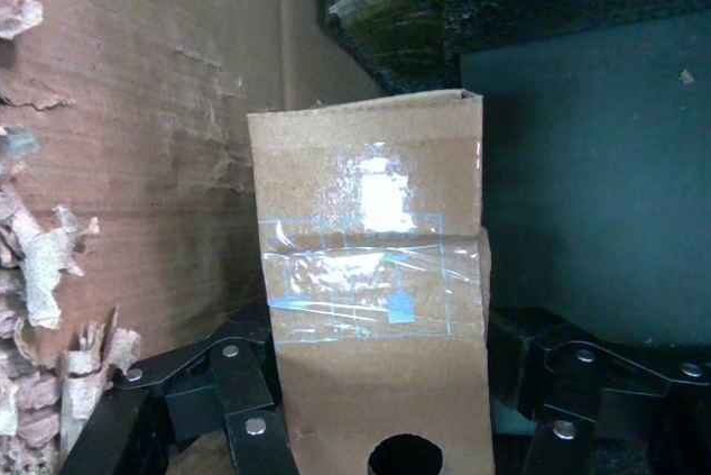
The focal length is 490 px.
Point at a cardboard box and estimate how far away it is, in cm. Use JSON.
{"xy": [372, 292], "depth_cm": 12.0}
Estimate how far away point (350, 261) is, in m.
0.119
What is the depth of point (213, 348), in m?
0.124
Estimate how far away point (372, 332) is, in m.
0.122
